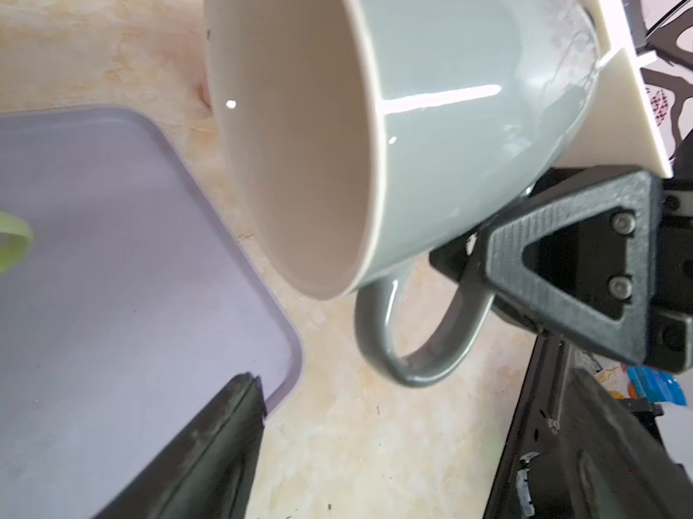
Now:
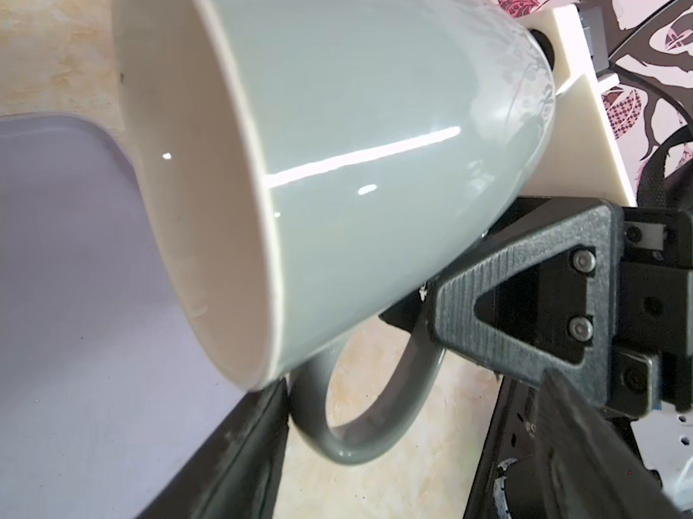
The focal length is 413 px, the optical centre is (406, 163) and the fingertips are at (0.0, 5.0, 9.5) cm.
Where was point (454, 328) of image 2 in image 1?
[504, 271]
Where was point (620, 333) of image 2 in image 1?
[659, 294]
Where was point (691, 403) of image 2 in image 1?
out of view
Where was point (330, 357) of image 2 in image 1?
[393, 286]
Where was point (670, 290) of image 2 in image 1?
out of view
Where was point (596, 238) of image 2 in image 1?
[636, 201]
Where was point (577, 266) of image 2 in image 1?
[617, 228]
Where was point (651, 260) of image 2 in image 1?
[689, 226]
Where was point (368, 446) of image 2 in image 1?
[429, 372]
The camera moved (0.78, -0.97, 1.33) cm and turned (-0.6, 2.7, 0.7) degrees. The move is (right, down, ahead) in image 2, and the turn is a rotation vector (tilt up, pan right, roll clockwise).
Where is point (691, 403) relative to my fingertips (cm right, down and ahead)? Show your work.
Same point in image 1: out of view, so can't triangulate
Estimated depth ~ 14.2 cm
Right of the camera ~ 9.8 cm
Down from the camera ~ 7.8 cm
Offset = (right, down, depth) - fingertips = (9.8, 7.8, 14.2) - (0.0, 5.0, 9.5) = (9.8, 2.8, 4.7) cm
Would closing now pinch that exact spot? no
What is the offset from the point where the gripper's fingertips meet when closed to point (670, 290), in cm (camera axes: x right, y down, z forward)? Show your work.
Same point in image 1: out of view, so can't triangulate
Estimated depth ~ 14.7 cm
Right of the camera ~ 9.4 cm
Down from the camera ~ 4.3 cm
Offset = (right, down, depth) - fingertips = (9.4, 4.3, 14.7) - (0.0, 5.0, 9.5) = (9.4, -0.7, 5.2) cm
Would closing now pinch that exact spot? no
